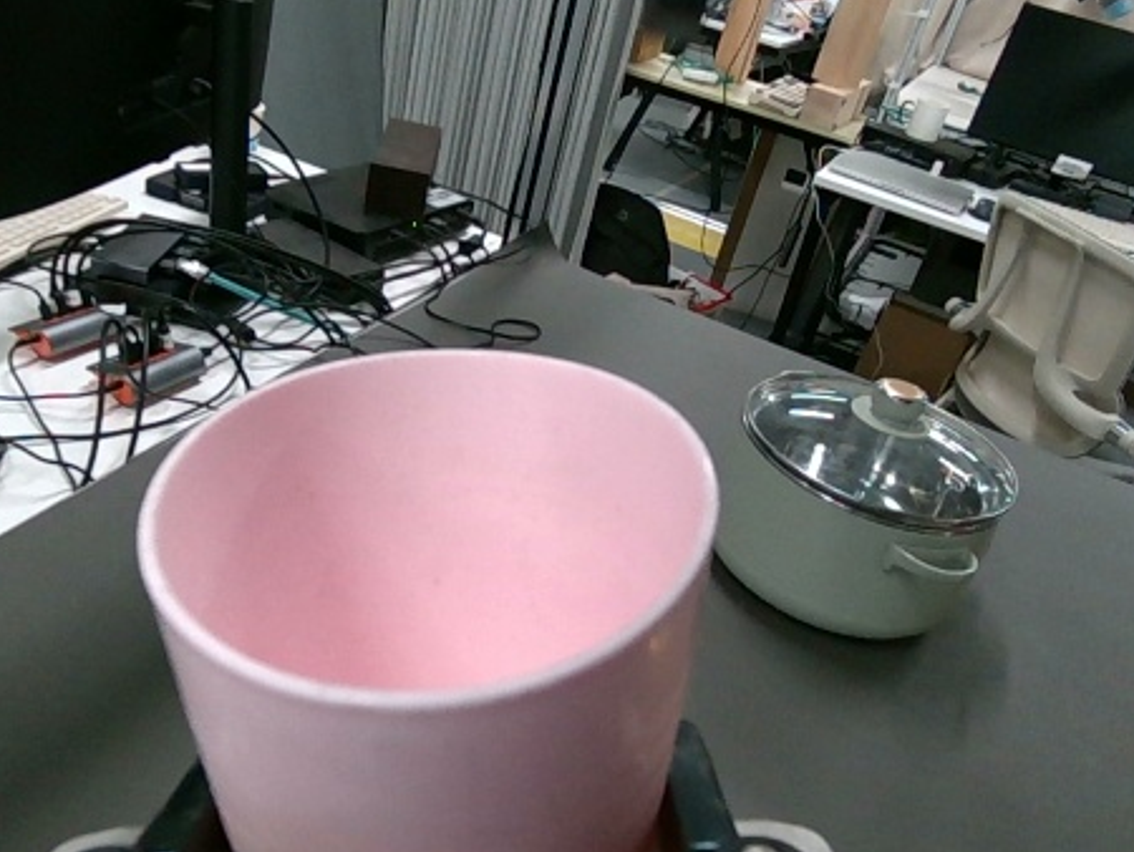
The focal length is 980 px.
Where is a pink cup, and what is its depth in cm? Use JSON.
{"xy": [424, 563], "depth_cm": 16.1}
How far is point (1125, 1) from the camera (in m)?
2.905
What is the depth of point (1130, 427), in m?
1.863
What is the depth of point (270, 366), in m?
1.011
